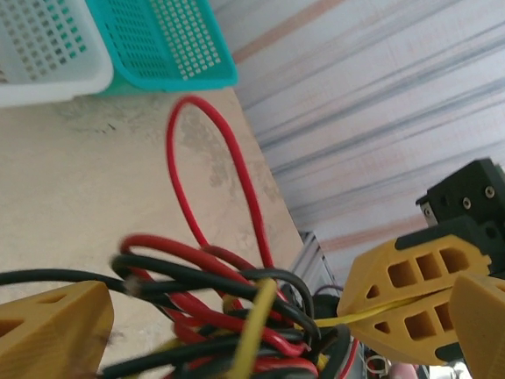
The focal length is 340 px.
up or down, tool frame, gripper line to the white basket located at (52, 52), how far
In centimeters, please.
up by 2.3 cm

To grab the white basket, do I steer left or right?
left

how far is the white basket in front of gripper along the direction its pointing
In centimeters, please.
~30.4 cm

